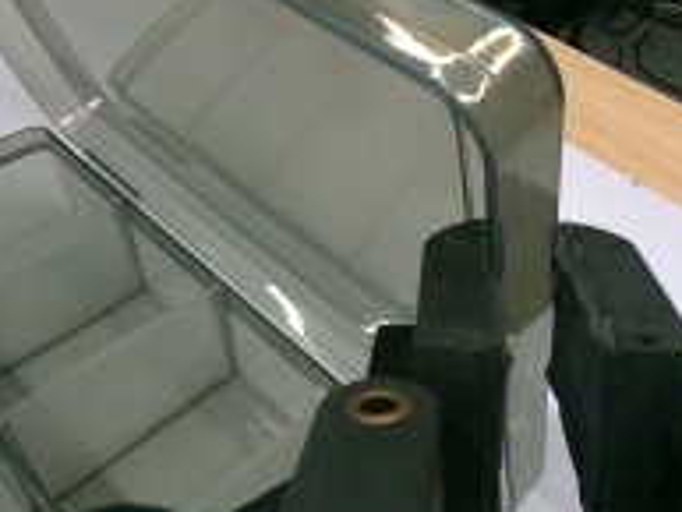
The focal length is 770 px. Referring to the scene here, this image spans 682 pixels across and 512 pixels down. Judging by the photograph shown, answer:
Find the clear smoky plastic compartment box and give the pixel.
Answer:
(150,224)

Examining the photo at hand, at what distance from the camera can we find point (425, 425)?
66 mm

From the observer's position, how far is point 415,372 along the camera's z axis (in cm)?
7.7

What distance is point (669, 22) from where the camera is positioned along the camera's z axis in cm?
166.4

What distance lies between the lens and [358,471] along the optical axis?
0.201 feet

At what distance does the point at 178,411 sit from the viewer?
0.24 meters

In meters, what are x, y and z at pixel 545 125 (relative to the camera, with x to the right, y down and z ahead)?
(0.024, -0.015, 0.088)

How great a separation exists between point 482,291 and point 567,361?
0.01 m

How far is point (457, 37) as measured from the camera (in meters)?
0.09

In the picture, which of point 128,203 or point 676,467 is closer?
point 676,467

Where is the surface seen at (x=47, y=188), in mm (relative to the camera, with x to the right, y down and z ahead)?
(-97, -23, 277)

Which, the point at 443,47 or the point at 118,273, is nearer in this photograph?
the point at 443,47

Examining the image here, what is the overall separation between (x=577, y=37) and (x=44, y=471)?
63.72 inches

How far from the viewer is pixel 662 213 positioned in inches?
11.64

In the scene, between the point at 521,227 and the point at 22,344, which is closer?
the point at 521,227

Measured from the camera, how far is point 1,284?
0.760ft

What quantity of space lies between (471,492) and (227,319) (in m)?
0.16

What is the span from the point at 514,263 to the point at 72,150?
202 millimetres
